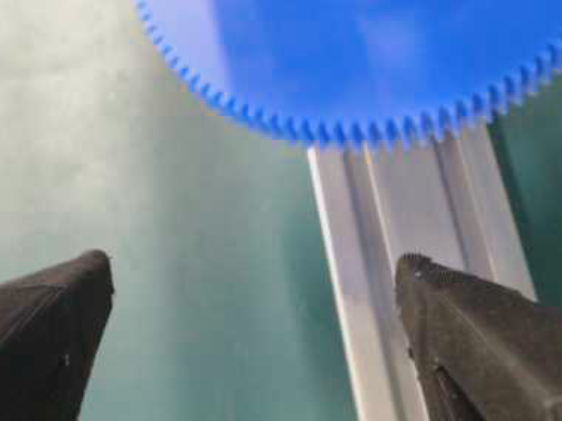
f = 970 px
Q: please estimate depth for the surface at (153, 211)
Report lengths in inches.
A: 14
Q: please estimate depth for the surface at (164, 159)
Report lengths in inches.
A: 14
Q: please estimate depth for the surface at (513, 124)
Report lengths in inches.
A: 14
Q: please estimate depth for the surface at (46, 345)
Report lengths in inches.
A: 5
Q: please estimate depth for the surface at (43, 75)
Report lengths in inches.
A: 15
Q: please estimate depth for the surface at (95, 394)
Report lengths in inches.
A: 12
